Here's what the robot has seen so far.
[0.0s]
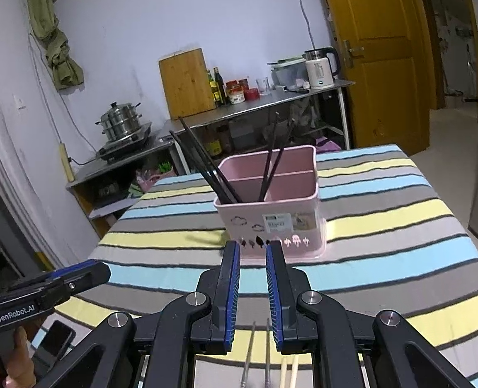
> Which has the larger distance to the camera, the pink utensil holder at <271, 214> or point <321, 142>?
Point <321, 142>.
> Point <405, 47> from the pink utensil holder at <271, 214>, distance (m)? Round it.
Around 1.86 m.
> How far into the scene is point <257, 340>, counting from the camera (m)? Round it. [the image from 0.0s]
Around 0.27 m.
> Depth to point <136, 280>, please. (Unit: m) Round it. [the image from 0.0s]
Around 0.42 m.
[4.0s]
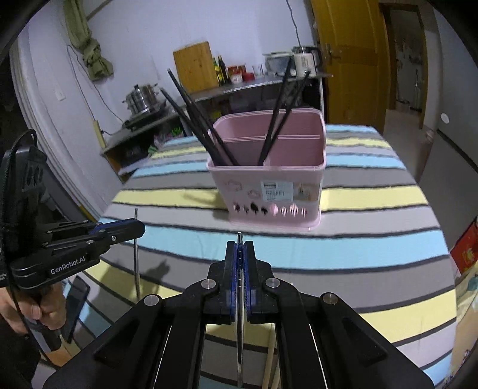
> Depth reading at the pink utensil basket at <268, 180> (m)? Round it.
Around 0.21 m.
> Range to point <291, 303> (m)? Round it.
Around 0.06 m.
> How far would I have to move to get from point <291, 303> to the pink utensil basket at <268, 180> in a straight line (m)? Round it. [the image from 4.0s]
Around 0.16 m.
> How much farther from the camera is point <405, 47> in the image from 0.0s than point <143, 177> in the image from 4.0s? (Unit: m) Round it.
0.85 m.
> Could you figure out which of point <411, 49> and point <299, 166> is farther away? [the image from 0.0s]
Point <411, 49>.
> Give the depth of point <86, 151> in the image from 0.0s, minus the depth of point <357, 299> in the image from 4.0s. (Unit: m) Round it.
1.44 m.
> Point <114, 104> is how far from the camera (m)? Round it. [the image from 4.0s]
Around 1.24 m.
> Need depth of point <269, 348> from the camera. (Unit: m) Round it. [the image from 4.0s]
Around 0.15 m.
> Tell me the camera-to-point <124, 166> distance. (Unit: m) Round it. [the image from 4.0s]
Around 1.30 m.
